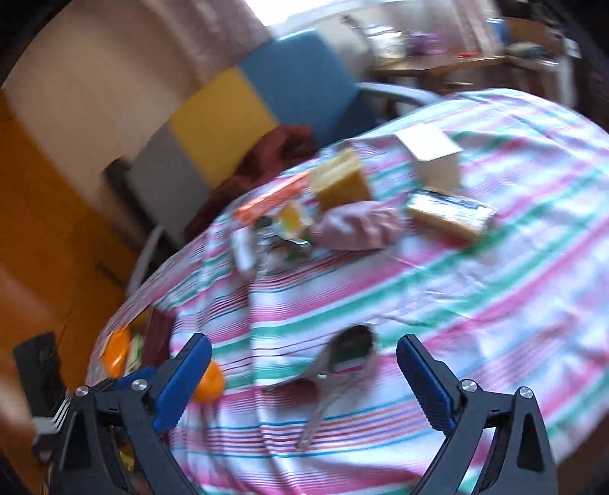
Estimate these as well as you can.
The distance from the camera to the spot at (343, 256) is 24.7cm.
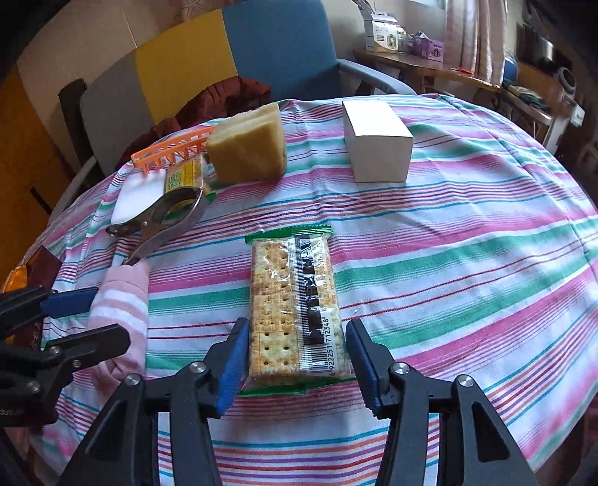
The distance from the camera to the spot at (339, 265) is 14.9cm.
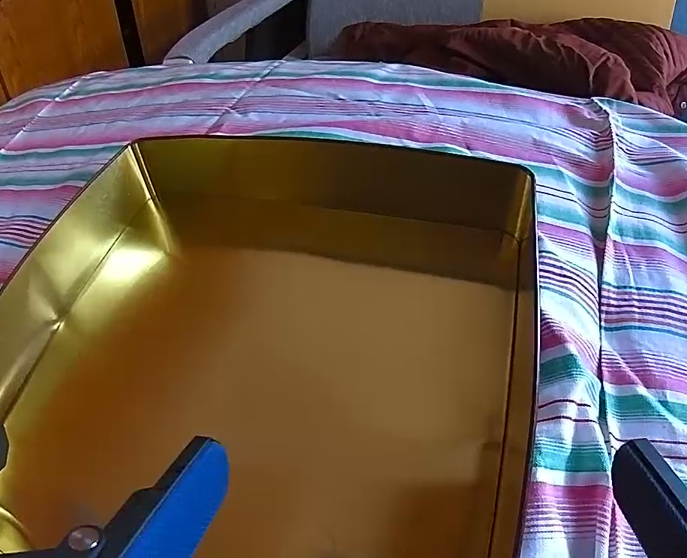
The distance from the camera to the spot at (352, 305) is 24.3cm.
